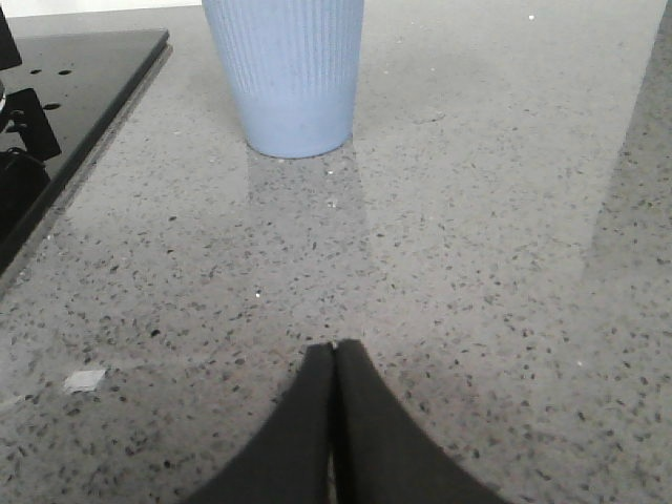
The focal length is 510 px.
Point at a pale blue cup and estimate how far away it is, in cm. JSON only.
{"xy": [288, 51], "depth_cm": 21.1}
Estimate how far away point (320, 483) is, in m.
0.065
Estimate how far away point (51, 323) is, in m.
0.173
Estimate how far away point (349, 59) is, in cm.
23.2
